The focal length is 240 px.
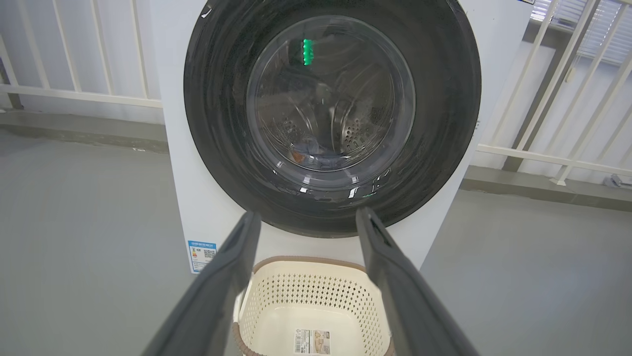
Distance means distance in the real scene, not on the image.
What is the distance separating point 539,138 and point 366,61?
145.1 cm

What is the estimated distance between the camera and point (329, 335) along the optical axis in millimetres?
514

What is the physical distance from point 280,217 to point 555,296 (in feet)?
2.87

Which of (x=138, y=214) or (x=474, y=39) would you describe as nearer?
(x=474, y=39)

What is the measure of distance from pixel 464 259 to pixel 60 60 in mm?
1819

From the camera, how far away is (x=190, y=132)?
1.407 feet

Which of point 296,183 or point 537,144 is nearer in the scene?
point 296,183

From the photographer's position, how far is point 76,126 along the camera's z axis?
3.469 feet

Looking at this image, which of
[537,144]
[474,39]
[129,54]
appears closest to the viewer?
[474,39]

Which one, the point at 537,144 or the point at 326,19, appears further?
the point at 537,144

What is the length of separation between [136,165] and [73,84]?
517mm

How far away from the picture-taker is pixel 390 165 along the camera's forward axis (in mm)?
450

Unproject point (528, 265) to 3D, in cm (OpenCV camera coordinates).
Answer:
(73.6, 31.9, 80.3)

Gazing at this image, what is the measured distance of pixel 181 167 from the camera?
45.9 centimetres

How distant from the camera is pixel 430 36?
13.03 inches

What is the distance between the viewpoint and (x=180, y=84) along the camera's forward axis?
1.303ft

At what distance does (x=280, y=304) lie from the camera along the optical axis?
558mm

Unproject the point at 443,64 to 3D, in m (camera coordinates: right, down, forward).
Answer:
(0.189, -0.161, 0.348)

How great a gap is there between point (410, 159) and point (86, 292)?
75.1cm

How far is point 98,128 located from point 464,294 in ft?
5.13

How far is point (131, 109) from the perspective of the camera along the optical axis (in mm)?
1123

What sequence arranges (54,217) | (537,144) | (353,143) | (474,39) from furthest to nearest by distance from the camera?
(537,144) → (54,217) → (353,143) → (474,39)

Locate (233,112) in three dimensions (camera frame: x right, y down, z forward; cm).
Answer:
(-14.0, -10.5, 41.3)
